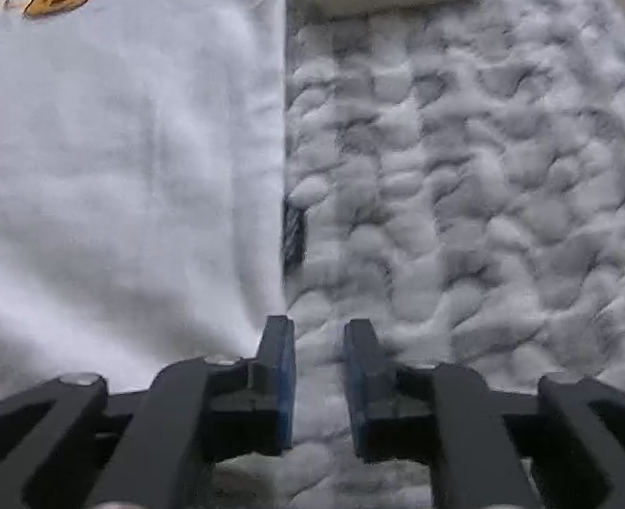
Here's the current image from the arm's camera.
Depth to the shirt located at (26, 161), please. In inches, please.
roughly 10.0 in
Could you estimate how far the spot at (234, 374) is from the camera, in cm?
roughly 10.5 cm
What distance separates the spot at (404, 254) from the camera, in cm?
roughly 21.2 cm
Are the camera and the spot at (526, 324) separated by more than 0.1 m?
yes
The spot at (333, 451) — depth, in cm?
roughly 15.9 cm
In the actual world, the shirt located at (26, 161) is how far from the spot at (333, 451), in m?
roughly 0.179 m
